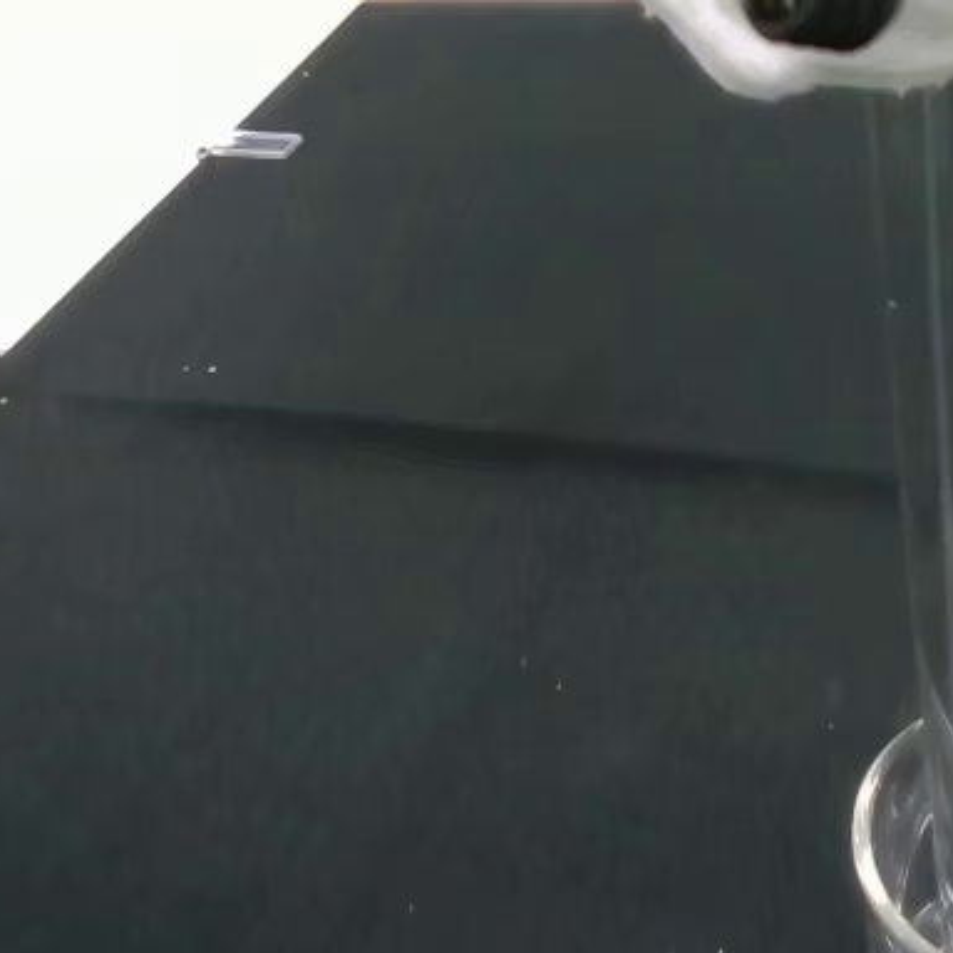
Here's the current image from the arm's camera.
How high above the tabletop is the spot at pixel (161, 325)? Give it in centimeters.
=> Its height is 0.0 centimetres.
